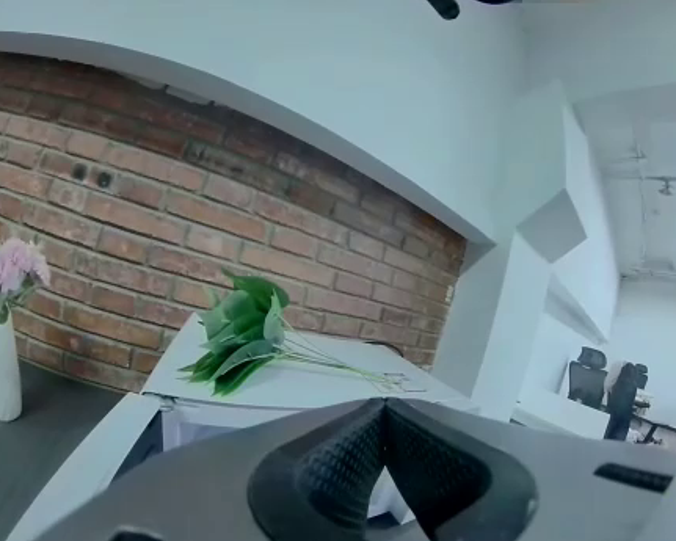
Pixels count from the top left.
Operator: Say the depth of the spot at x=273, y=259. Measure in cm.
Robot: 55.7 centimeters.
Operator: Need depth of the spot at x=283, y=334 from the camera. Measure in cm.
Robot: 26.2 centimeters.
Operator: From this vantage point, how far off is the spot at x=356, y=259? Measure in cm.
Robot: 64.1 centimeters.
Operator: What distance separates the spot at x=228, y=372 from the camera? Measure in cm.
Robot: 21.5 centimeters.
